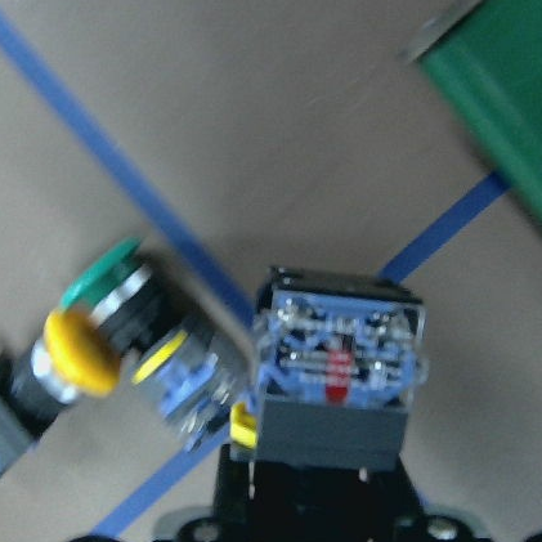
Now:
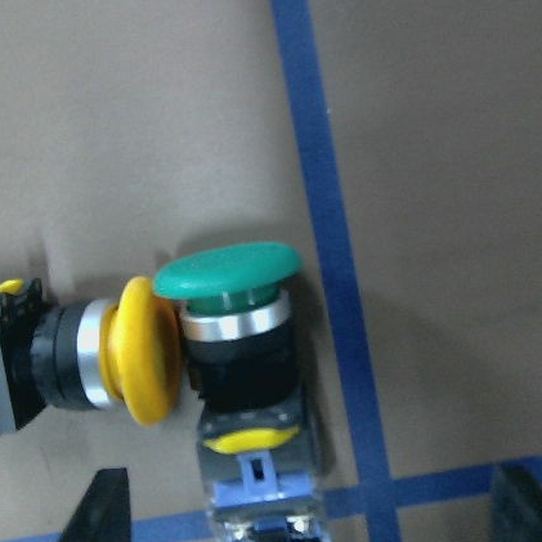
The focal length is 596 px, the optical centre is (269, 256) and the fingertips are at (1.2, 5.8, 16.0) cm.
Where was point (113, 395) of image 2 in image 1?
[74, 384]
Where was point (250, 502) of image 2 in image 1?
[184, 399]
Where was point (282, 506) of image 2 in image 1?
[201, 390]
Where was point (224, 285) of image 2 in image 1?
[93, 277]
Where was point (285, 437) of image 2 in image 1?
[181, 346]
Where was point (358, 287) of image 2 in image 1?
[199, 239]
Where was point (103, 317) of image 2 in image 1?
[43, 344]
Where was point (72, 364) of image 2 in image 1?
[36, 384]
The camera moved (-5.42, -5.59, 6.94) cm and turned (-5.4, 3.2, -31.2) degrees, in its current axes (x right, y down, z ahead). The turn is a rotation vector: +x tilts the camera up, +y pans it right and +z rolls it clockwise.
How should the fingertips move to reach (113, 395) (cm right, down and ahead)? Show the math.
Match in image 1: (74, 384)
Lens distortion: small
With the camera's turn undone = (74, 384) rotated by (5.4, -3.2, 31.2) degrees = (15, 202)
Shift in y = 202 − 395 = -193 px
Pixels from centre = 202 − 256 = -54 px
Depth = (focal length × move down − pixels from centre × move ahead) ÷ shift = (596 × (-5.59) − (-54) × 6.94) ÷ (-193) = (-3331.64 − (-374.76)) ÷ (-193) = -2956.88 ÷ (-193) = 15.3 cm
Right of the camera = (x − centre x) × depth ÷ focal length = (113 − 269) × 15.3 ÷ 596 = -4.0 cm
Down from the camera = (y − centre y) × depth ÷ focal length = (395 − 256) × 15.3 ÷ 596 = 3.6 cm
From the fingertips = (right, down, depth) − fingertips = (-4.0, 3.6, 15.3) − (1.2, 5.8, 16.0) = (-5.2, -2.2, -0.7) cm
Would the fingertips close on that exact spot? no
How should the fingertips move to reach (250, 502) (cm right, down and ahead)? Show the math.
Match in image 1: (184, 399)
Lens distortion: small
With the camera's turn undone = (184, 399) rotated by (5.4, -3.2, 31.2) degrees = (106, 272)
Shift in y = 272 − 502 = -230 px
Pixels from centre = 272 − 256 = 16 px
Depth = (focal length × move down − pixels from centre × move ahead) ÷ shift = (596 × (-5.59) − 16 × 6.94) ÷ (-230) = (-3331.64 − 111.04) ÷ (-230) = -3442.68 ÷ (-230) = 15.0 cm
Right of the camera = (x − centre x) × depth ÷ focal length = (250 − 269) × 15.0 ÷ 596 = -0.5 cm
Down from the camera = (y − centre y) × depth ÷ focal length = (502 − 256) × 15.0 ÷ 596 = 6.2 cm
From the fingertips = (right, down, depth) − fingertips = (-0.5, 6.2, 15.0) − (1.2, 5.8, 16.0) = (-1.7, 0.4, -1.0) cm
Would the fingertips close on that exact spot? yes
